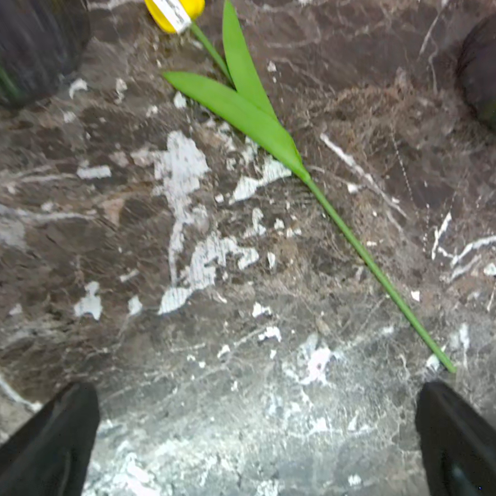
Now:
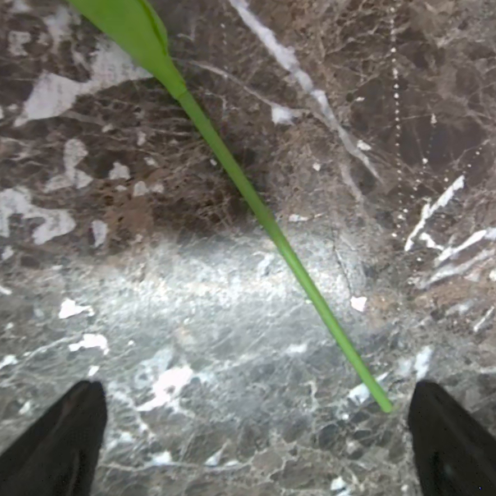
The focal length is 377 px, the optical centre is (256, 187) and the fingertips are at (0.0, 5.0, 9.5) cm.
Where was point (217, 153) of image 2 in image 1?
[327, 209]
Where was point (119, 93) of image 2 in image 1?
[276, 184]
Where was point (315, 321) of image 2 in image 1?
[394, 309]
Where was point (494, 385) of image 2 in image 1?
out of view
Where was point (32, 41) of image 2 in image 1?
[236, 163]
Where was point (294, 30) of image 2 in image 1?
[350, 147]
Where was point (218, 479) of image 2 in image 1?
[358, 443]
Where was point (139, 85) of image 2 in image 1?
[285, 179]
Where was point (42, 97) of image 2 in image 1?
[241, 188]
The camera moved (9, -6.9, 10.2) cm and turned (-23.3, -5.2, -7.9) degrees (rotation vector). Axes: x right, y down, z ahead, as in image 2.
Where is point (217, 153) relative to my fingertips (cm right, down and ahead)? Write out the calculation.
Match in image 1: (327, 209)
Lens distortion: small
With the camera's turn undone = (327, 209) rotated by (23.3, 5.2, 7.9) degrees = (376, 63)
Shift in x = 376 - 217 = 159 px
Pixels from centre = 376 - 256 = 120 px
Depth = (focal length * move right - pixels from centre * move ahead) / shift = (377 * 9 - 120 * 10.2) / 159 = (3393 - 1224) / 159 = 2169 / 159 = 13.6 cm
Right of the camera = (x - centre x) * depth / focal length = (217 - 256) * 13.6 / 377 = -1.4 cm
Down from the camera = (y - centre y) * depth / focal length = (153 - 187) * 13.6 / 377 = -1.2 cm
Offset = (right, down, depth) - fingertips = (-1.4, -1.2, 13.6) - (0.0, 5.0, 9.5) = (-1.4, -6.2, 4.1) cm
Between the fingers? no
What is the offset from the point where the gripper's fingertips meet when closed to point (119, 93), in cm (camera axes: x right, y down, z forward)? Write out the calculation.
Match in image 1: (276, 184)
Lens distortion: small
With the camera's turn undone = (276, 184) rotated by (23.3, 5.2, 7.9) degrees = (326, 26)
Shift in x = 326 - 119 = 207 px
Pixels from centre = 326 - 256 = 70 px
Depth = (focal length * move right - pixels from centre * move ahead) / shift = (377 * 9 - 70 * 10.2) / 207 = (3393 - 714) / 207 = 2679 / 207 = 12.9 cm
Right of the camera ~ -4.7 cm
Down from the camera ~ -3.0 cm
Offset = (right, down, depth) - fingertips = (-4.7, -3.0, 12.9) - (0.0, 5.0, 9.5) = (-4.7, -8.0, 3.4) cm
Between the fingers? no
